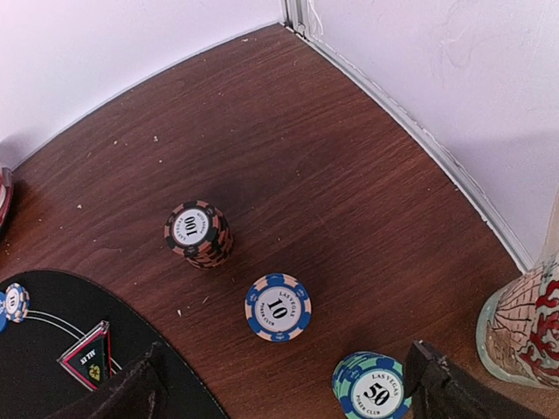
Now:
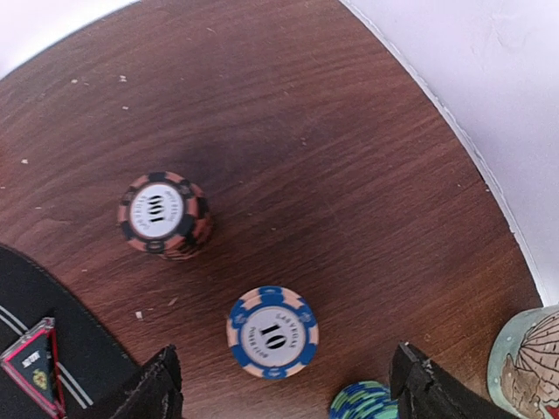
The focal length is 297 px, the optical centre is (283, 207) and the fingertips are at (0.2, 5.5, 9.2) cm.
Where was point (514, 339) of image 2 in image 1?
[492, 307]
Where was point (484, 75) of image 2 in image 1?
[446, 93]
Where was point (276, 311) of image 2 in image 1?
[279, 290]
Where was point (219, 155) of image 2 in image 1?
[235, 190]
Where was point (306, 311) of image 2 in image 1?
[300, 288]
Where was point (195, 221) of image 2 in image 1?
[218, 232]
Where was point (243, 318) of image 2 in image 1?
[255, 297]
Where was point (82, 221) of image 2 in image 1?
[132, 247]
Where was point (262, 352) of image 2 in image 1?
[270, 321]
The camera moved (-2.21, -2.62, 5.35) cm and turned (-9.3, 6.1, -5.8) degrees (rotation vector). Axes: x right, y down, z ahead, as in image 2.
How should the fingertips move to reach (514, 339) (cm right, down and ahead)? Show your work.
In image 1: (492, 307)
Lens distortion: too large to triangulate
Estimated depth ≈ 12.7 cm
Right of the camera ≈ 13.8 cm
Down from the camera ≈ 7.9 cm
From the fingertips = (right, down, depth) − fingertips = (13.8, 7.9, 12.7) − (0.2, 5.5, 9.2) = (13.6, 2.4, 3.5) cm
Is that point where the fingertips would close? no
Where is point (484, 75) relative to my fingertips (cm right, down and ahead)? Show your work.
In image 1: (446, 93)
Lens distortion: too large to triangulate
Estimated depth ≈ 19.9 cm
Right of the camera ≈ 17.4 cm
Down from the camera ≈ -11.5 cm
From the fingertips = (right, down, depth) − fingertips = (17.4, -11.5, 19.9) − (0.2, 5.5, 9.2) = (17.2, -17.0, 10.7) cm
Is that point where the fingertips would close? no
